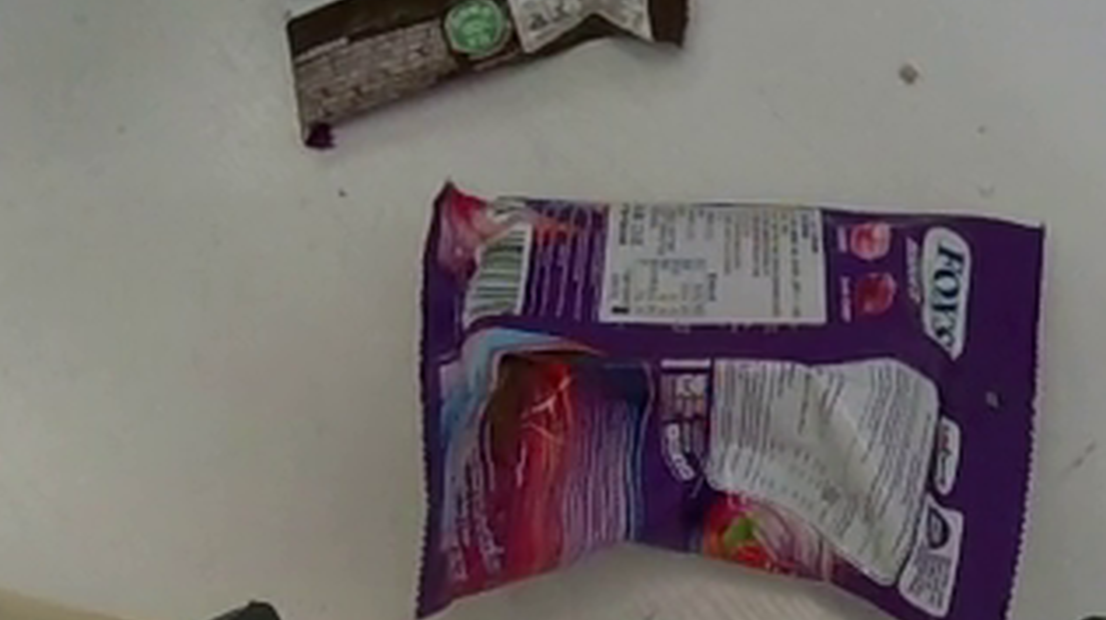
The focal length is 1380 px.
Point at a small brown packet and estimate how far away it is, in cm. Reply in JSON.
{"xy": [393, 19], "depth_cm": 39.8}
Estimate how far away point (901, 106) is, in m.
0.413
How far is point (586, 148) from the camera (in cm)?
41.1
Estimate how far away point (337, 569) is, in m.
0.387
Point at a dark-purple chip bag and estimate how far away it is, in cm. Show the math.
Position in the image: (789, 390)
Opposite edges: (424, 403), (1032, 438)
Apparent size = sqrt((1032 - 424)^2 + (438 - 403)^2) = 609 px
Real size ≈ 16.1 cm
Depth = focal length * real size / apparent size = 1380 * 16.1 / 609 = 36.5 cm
